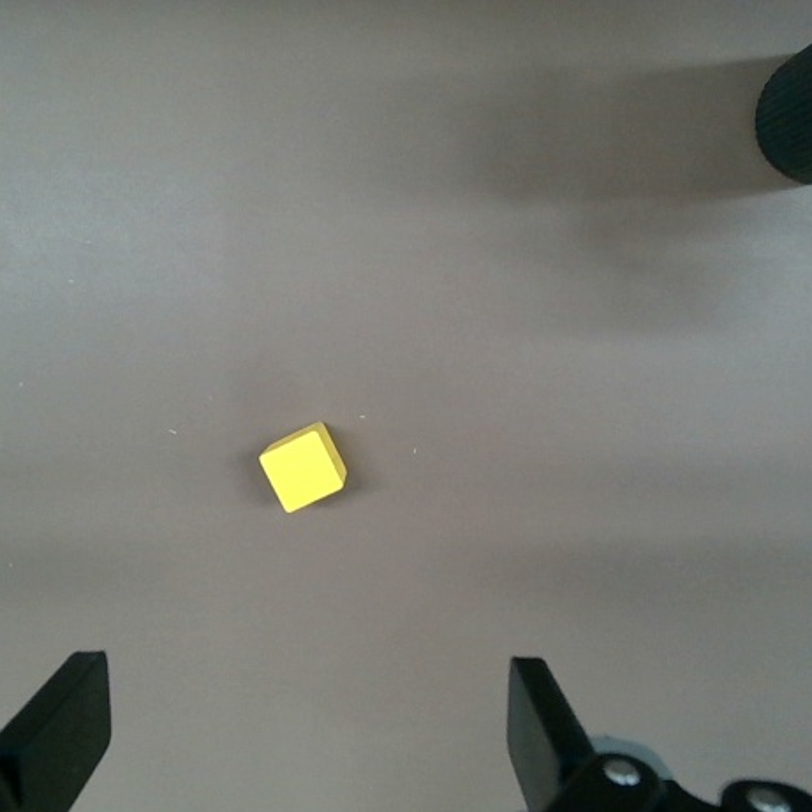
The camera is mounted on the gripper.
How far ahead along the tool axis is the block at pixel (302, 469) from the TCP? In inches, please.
Looks like 13.7 in.
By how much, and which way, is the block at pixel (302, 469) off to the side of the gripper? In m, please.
That's 0.029 m to the left.
